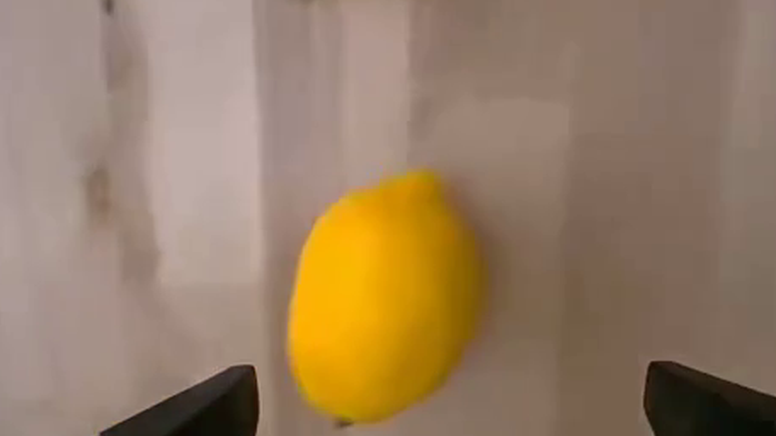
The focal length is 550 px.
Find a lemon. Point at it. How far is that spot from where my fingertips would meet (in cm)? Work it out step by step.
Where the fingertips would meet: at (448, 393), depth ≈ 11.0 cm
Lemon: at (387, 298), depth ≈ 13.1 cm
Forward = object depth - fingertip depth = 13.1 - 11.0 = 2.1 cm
Right of the fingertips ≈ -1.3 cm
Down from the fingertips ≈ -1.9 cm
Total distance = √(forward² + right² + down²) = √(2.1² + (-1.3)² + (-1.9)²) = 3.1 cm
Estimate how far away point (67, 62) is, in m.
0.168
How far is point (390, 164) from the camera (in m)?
0.169
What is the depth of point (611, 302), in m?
0.175
